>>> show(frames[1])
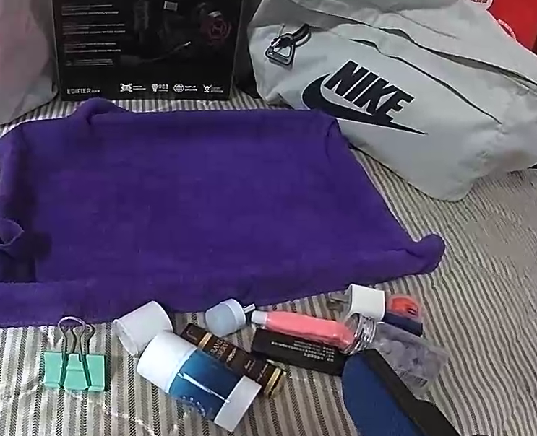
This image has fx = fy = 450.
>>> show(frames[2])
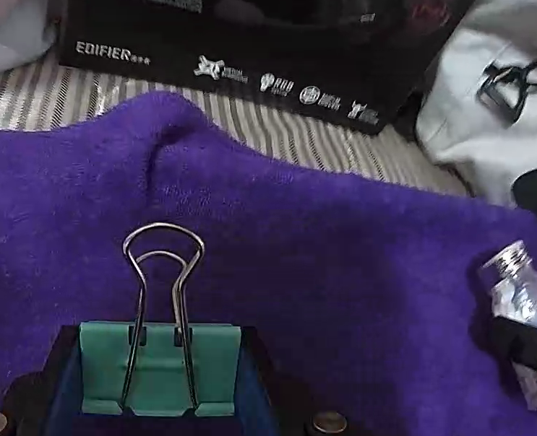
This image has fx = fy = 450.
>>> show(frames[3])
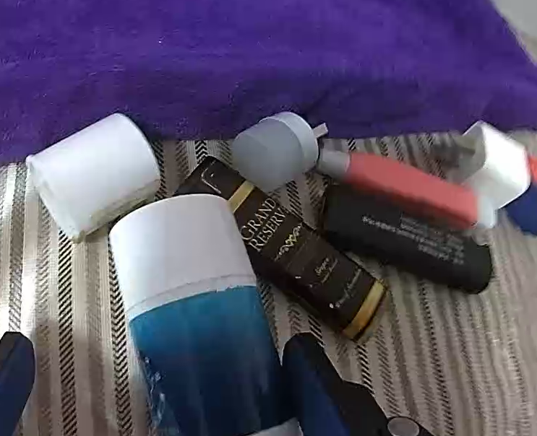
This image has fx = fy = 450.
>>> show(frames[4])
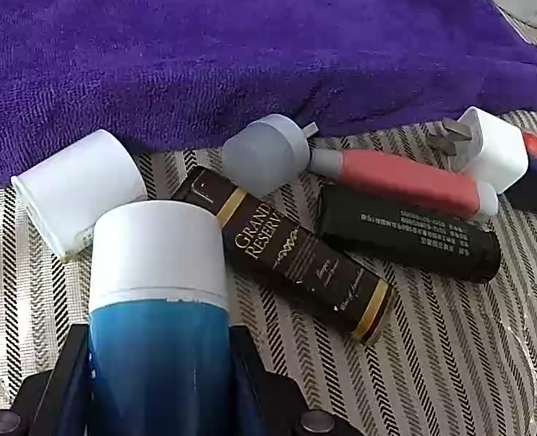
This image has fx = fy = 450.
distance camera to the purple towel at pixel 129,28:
166 millimeters
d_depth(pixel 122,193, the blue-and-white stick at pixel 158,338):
23 millimeters
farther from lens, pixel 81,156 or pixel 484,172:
pixel 484,172
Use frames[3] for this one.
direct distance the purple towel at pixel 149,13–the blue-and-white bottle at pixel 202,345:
140 millimeters
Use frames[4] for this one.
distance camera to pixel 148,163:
144 millimeters
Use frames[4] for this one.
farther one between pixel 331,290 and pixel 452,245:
pixel 452,245
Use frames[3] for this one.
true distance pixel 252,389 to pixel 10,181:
100 millimeters
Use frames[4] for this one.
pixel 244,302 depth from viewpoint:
133 millimeters
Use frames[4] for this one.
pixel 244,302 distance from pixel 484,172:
115 millimeters
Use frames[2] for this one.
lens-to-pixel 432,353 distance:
193 millimeters
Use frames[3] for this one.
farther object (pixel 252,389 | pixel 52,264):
pixel 52,264
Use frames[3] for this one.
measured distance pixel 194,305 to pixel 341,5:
182 millimeters
